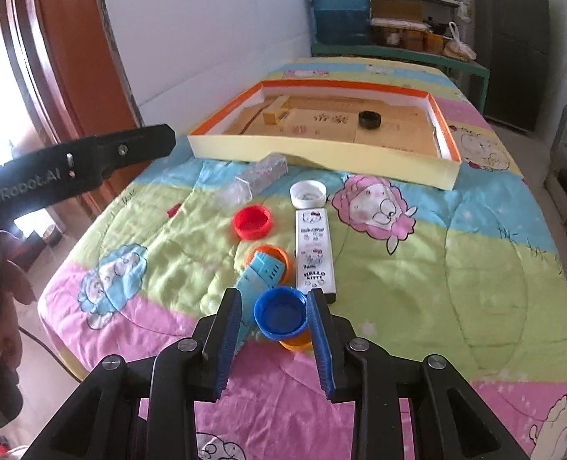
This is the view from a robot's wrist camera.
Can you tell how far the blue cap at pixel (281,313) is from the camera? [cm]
13.9 cm

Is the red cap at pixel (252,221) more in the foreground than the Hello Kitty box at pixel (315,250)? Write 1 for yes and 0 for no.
0

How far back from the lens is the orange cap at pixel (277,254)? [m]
0.168 m

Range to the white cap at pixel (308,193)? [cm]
22.0 cm

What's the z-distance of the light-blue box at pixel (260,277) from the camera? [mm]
157 mm

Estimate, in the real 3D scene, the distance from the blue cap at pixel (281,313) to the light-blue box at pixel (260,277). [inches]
1.1 in

